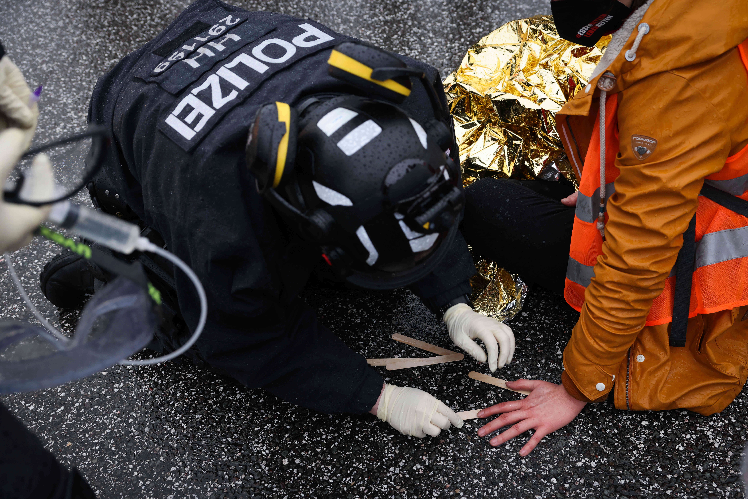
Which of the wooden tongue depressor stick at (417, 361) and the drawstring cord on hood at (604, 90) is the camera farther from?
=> the wooden tongue depressor stick
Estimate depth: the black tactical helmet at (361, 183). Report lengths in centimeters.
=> roughly 110.2 centimeters
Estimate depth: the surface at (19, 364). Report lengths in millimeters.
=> roughly 1024 millimeters
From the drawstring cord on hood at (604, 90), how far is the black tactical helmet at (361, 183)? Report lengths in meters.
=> roughly 0.442 meters
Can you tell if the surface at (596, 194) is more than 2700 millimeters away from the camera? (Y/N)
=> N
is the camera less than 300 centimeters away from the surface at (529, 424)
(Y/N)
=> Y
